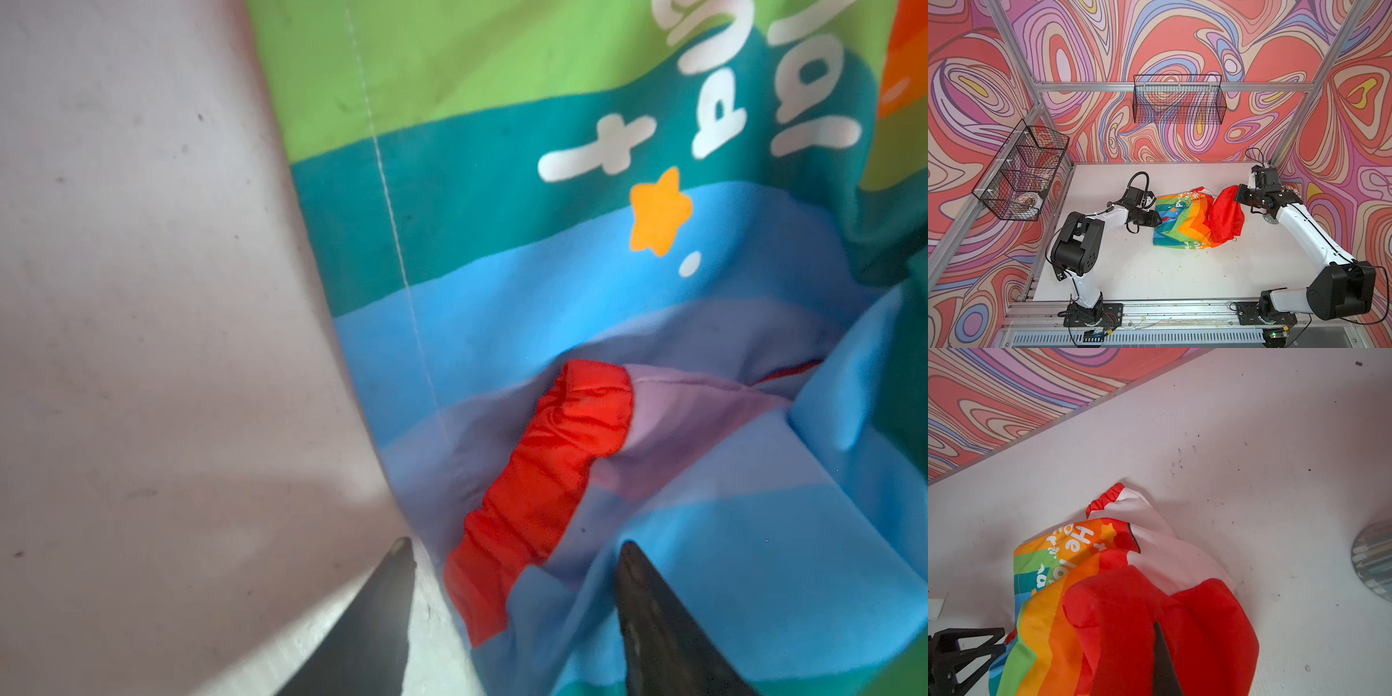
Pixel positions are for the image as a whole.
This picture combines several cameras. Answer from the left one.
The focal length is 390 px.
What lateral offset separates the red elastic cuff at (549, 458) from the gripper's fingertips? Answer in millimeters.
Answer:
Right by 11 millimeters
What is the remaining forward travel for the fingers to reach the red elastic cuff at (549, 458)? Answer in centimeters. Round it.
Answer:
2 centimeters
